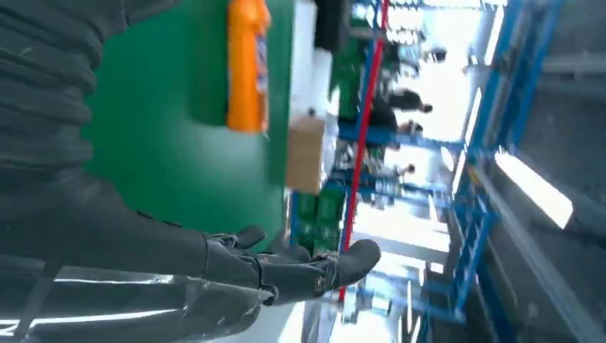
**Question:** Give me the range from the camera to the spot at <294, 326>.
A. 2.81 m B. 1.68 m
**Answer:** B.

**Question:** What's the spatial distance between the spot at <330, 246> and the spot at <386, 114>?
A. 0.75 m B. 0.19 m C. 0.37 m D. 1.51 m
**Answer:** D.

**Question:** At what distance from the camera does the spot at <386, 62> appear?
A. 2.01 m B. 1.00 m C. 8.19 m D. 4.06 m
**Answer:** D.

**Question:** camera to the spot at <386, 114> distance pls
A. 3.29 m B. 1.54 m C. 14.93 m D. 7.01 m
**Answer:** A.

